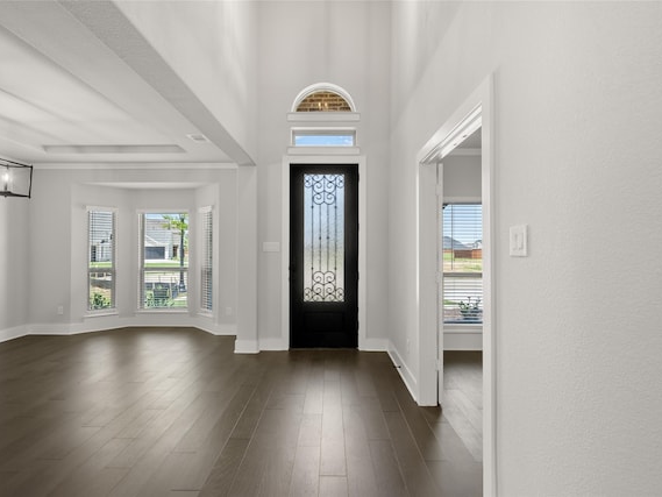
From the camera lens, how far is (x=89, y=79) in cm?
296

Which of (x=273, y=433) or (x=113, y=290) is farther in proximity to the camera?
(x=113, y=290)

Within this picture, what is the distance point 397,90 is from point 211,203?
3.60m

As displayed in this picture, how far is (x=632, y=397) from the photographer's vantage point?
3.68ft

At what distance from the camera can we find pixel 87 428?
3191 millimetres

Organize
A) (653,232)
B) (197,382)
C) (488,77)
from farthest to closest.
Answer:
(197,382) → (488,77) → (653,232)

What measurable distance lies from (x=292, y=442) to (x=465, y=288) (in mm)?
3719

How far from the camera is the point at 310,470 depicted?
8.52ft

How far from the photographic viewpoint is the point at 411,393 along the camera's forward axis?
13.1 ft

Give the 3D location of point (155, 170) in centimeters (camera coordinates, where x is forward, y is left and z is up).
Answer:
(695, 284, 126)

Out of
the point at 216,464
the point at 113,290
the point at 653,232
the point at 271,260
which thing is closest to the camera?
the point at 653,232

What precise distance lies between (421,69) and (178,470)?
3456mm

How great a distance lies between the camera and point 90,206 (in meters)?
7.14

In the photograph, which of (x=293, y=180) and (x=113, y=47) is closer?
(x=113, y=47)

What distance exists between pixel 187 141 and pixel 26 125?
1872 mm

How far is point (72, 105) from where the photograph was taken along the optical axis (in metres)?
4.42

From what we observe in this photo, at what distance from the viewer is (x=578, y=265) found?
1.35 m

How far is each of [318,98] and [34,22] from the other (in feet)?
13.5

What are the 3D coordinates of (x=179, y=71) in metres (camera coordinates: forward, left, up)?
(2.59, 0.91, 1.06)

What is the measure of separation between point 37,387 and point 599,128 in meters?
5.00

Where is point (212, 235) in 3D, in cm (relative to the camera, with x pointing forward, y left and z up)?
(719, 198, 21)

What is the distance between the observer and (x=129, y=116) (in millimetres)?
4820

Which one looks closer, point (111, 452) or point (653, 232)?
point (653, 232)
